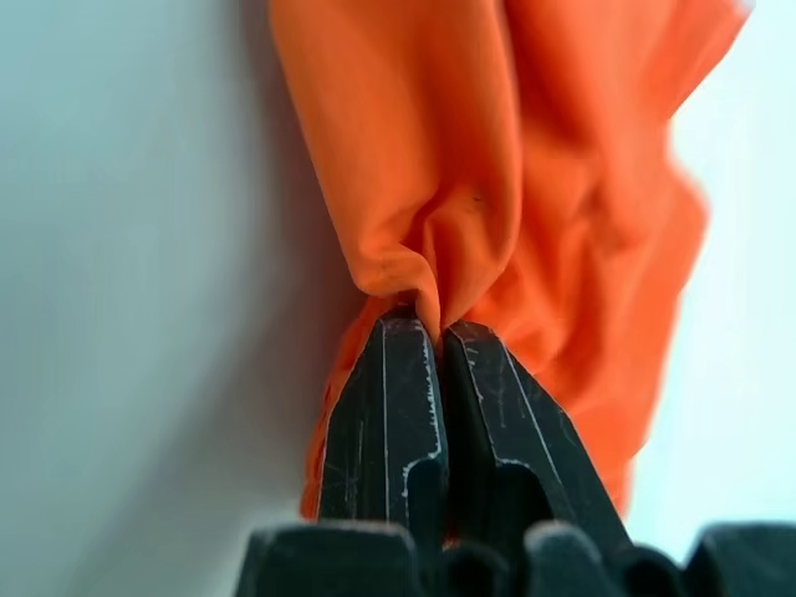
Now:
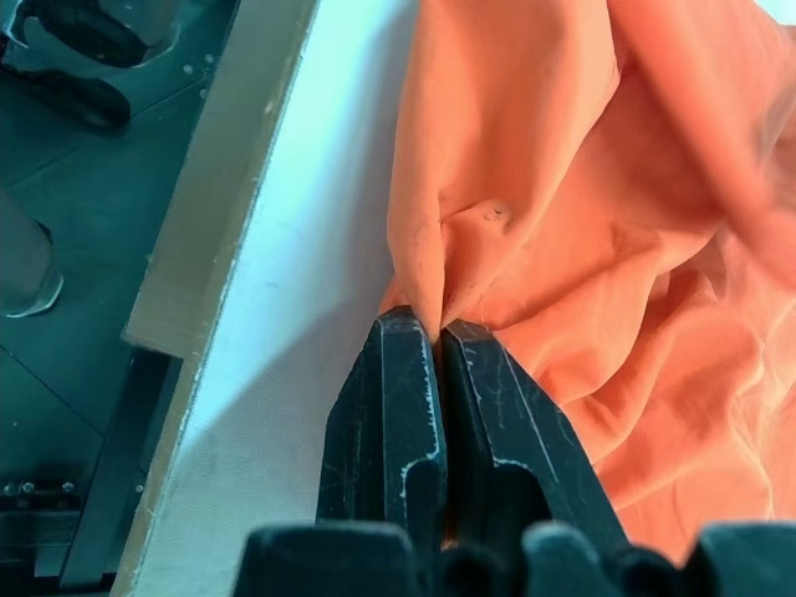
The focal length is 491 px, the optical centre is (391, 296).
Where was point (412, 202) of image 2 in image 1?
moved
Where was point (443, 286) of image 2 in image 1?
moved
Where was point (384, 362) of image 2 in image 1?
on the gripper
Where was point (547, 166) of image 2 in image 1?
moved
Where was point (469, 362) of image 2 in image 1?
on the gripper
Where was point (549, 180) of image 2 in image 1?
moved
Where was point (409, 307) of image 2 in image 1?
on the gripper
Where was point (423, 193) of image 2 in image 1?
moved
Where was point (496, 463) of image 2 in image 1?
on the gripper
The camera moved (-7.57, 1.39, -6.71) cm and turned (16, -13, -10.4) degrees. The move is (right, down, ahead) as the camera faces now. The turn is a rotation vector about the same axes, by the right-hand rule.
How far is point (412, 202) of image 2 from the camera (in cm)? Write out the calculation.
In image 1: it moved, so can't triangulate
Depth: about 9.1 cm
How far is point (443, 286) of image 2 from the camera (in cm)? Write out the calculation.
In image 1: it moved, so can't triangulate
Depth: about 8.8 cm
